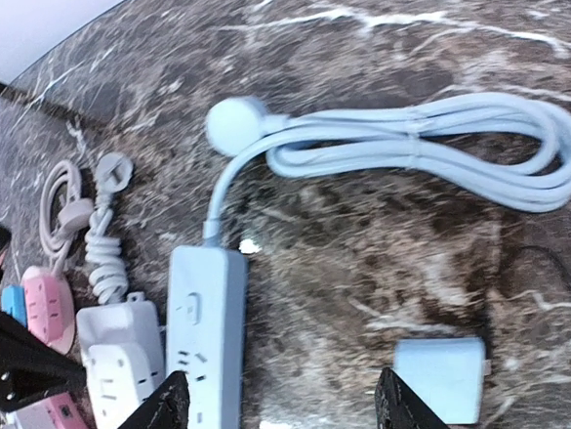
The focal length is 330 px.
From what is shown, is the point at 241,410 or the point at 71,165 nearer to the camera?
the point at 241,410

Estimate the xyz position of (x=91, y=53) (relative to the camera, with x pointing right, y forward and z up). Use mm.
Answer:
(-254, 354, 213)

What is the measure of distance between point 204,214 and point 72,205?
135 mm

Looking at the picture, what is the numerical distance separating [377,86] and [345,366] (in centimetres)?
16.8

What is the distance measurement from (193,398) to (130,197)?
0.568 ft

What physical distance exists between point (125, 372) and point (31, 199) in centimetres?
32.6

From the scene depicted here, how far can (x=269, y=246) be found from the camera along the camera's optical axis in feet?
0.677

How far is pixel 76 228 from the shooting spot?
27.3 centimetres

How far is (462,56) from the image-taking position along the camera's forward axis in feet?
0.562

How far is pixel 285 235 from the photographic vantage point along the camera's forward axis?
0.203m

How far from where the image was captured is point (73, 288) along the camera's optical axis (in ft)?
0.957

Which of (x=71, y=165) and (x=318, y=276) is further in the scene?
(x=71, y=165)

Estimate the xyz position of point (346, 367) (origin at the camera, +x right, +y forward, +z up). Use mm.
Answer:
(35, 175, -87)

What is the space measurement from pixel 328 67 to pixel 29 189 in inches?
16.68

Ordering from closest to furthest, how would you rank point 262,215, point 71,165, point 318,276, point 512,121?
point 512,121 → point 318,276 → point 262,215 → point 71,165

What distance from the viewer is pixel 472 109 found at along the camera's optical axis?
0.144 meters

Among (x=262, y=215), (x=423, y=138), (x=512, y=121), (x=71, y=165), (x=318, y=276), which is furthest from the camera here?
(x=71, y=165)

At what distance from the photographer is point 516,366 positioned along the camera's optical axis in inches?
5.36

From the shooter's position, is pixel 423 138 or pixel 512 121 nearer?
pixel 512 121

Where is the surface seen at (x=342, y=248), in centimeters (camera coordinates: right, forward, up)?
(3.2, 18.7, -1.9)

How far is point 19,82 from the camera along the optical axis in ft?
1.613

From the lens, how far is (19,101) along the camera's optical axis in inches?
18.35
